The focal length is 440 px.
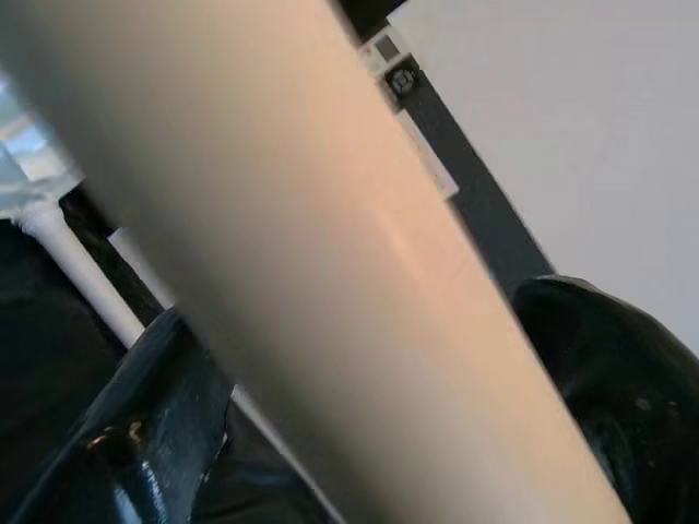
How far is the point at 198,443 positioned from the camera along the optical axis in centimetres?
7.2

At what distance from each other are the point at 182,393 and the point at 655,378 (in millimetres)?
69

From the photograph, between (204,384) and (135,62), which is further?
(204,384)

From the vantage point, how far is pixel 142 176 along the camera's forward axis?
56 mm

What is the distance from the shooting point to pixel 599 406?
69 millimetres

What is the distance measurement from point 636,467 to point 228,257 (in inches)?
2.52

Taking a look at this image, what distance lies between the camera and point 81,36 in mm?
51

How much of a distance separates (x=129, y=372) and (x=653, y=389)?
75mm

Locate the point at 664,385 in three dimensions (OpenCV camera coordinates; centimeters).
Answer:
(4.3, 1.8, 6.1)

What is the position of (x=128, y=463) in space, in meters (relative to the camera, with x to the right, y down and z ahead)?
(-0.030, 0.028, 0.058)

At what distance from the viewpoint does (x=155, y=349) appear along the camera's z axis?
69mm

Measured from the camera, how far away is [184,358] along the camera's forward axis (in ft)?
0.229

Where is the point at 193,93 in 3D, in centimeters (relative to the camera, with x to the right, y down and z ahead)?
(-1.8, -1.9, 5.2)

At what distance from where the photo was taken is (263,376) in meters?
0.062

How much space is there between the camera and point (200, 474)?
0.241 feet

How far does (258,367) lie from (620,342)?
0.182 feet

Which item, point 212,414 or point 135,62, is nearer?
point 135,62

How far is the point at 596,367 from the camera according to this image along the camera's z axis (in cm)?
7.1

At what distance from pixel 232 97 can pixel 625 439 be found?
2.85 inches
